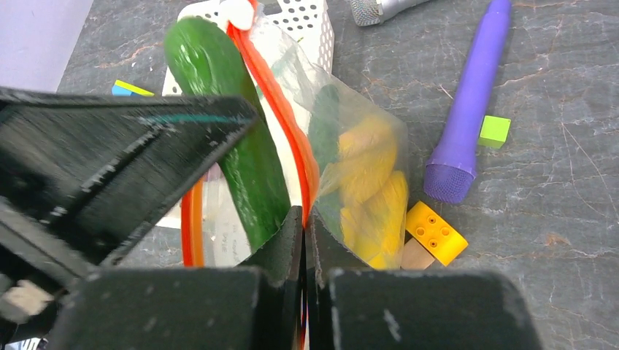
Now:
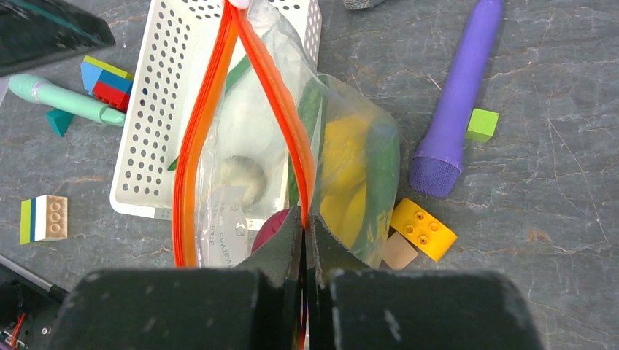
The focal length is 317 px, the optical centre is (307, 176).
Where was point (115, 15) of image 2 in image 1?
[142, 42]
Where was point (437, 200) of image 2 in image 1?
[452, 206]
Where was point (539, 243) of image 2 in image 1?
[558, 248]
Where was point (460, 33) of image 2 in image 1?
[470, 43]
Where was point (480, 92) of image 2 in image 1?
[491, 99]
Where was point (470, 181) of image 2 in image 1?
[485, 186]
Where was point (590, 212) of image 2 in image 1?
[611, 215]
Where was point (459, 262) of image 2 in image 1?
[477, 267]
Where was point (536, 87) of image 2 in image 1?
[548, 92]
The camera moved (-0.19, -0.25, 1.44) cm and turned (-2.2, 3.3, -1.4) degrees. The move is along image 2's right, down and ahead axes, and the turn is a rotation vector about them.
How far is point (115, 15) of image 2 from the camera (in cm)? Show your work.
Match in image 1: (142, 42)
Lens distortion: small
Corrected for the turn = (142, 42) rotated by (2.2, -3.3, 1.4) degrees = (119, 18)
Parallax in x = 119 - 115 = 4 px, too small to triangulate
Estimated depth ≈ 52.3 cm
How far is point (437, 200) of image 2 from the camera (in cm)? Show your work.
Match in image 1: (452, 206)
Lens distortion: small
Corrected for the turn = (452, 206) rotated by (2.2, -3.3, 1.4) degrees = (429, 196)
Parallax in x = 429 - 437 = -8 px, too small to triangulate
Estimated depth ≈ 33.5 cm
